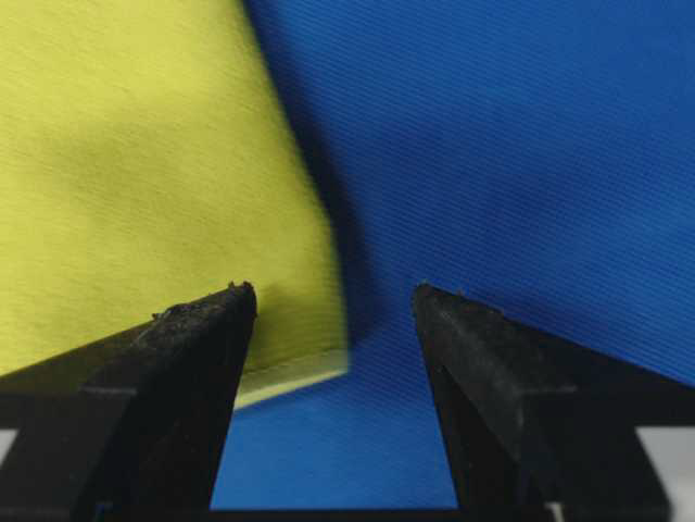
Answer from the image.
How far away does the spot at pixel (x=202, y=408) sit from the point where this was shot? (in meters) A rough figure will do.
0.12 meters

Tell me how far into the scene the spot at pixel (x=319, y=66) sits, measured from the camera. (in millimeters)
187 millimeters

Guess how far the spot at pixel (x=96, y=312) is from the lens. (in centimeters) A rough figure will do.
17 centimeters

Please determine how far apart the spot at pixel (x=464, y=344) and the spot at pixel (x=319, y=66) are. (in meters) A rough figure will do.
0.10 meters

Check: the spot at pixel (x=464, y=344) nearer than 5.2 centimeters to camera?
no

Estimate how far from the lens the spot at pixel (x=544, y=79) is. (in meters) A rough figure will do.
0.18 meters

